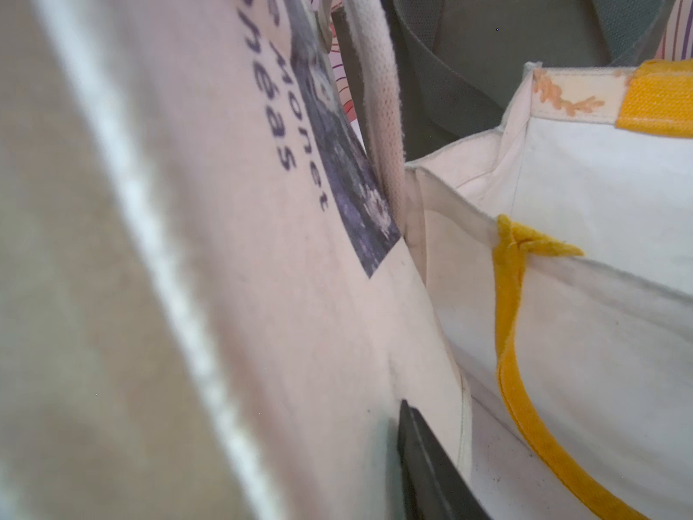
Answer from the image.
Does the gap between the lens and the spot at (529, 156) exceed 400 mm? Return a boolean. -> false
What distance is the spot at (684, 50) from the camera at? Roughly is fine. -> 406 mm
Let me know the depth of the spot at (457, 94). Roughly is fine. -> 256 mm
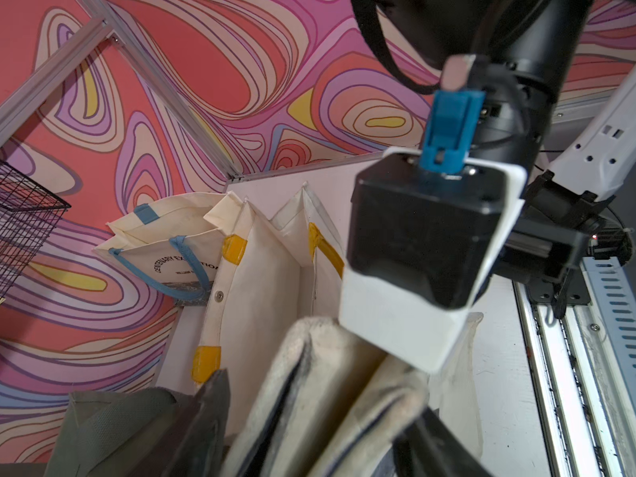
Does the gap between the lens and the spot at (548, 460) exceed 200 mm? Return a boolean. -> true
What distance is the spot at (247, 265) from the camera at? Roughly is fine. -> 409 mm
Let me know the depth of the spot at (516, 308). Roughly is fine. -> 439 mm
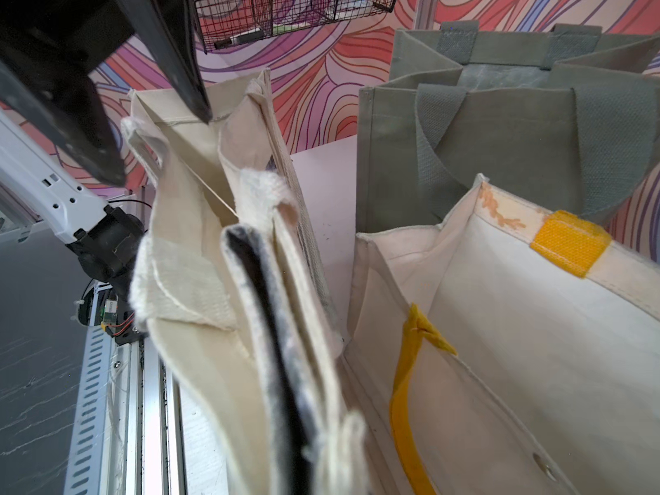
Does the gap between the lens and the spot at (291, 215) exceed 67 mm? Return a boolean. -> true
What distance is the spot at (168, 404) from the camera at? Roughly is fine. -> 357 mm
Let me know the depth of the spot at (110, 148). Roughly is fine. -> 113 mm
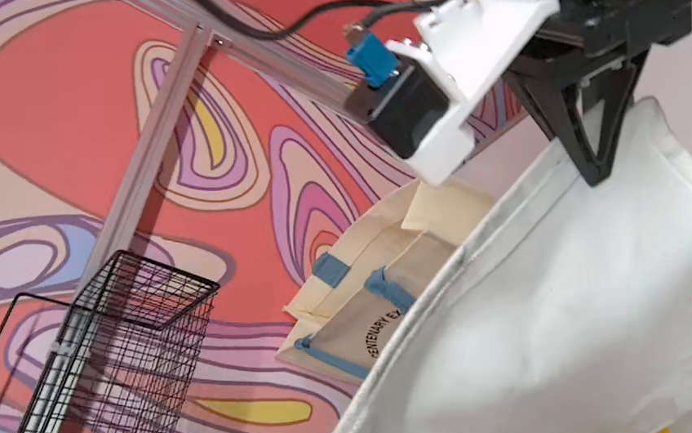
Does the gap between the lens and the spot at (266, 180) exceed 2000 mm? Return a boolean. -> false
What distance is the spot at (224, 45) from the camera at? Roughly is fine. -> 875 mm
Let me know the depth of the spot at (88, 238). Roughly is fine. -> 710 mm
